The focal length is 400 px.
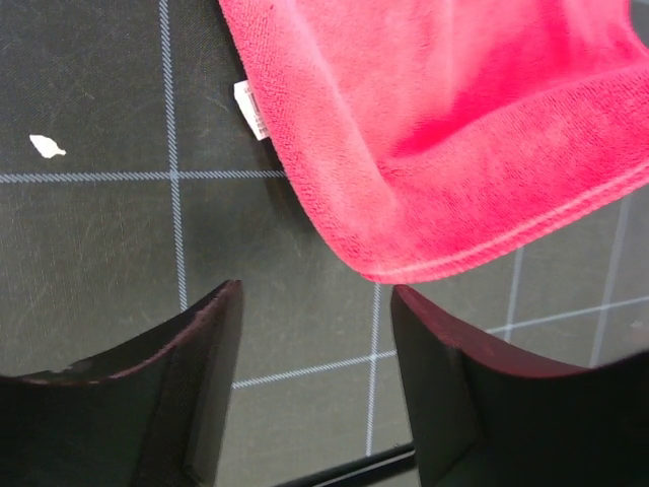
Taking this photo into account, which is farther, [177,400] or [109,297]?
[109,297]

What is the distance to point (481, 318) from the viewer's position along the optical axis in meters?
0.266

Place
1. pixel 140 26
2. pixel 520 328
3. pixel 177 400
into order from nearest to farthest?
pixel 177 400 < pixel 140 26 < pixel 520 328

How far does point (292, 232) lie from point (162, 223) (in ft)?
0.199

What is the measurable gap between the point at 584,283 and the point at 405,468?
0.627ft

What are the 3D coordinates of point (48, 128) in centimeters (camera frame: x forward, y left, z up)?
(15.1, 10.7, 4.5)

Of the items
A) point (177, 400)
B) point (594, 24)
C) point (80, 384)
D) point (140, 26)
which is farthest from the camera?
point (594, 24)

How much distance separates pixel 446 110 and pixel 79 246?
0.623 feet

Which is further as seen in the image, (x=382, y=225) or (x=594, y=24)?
(x=594, y=24)

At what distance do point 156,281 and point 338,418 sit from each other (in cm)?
13.4

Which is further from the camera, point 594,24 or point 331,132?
point 594,24

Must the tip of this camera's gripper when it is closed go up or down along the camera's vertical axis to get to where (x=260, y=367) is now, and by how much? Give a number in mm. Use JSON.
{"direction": "down", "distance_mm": 46}

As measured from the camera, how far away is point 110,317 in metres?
0.175

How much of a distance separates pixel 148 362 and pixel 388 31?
18.5cm

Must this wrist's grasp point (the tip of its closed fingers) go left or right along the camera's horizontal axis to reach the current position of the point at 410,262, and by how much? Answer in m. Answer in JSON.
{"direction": "right", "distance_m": 0.042}

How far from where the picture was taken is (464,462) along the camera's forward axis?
0.079 metres

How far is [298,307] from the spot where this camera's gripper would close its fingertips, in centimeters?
6.4

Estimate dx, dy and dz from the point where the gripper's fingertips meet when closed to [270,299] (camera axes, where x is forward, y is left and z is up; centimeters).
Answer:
(5.4, 2.5, -0.9)

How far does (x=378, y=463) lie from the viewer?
0.259 meters

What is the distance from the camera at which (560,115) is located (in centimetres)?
20.1

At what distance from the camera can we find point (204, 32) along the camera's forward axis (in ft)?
0.540

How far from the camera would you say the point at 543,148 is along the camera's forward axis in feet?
0.648

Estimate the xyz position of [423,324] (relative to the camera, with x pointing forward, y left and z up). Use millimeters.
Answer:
(106, -26, -21)

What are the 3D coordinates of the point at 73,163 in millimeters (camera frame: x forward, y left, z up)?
(157, 101, 33)

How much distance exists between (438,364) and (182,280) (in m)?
0.130

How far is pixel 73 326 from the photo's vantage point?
0.559 feet

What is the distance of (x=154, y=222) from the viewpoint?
174 mm
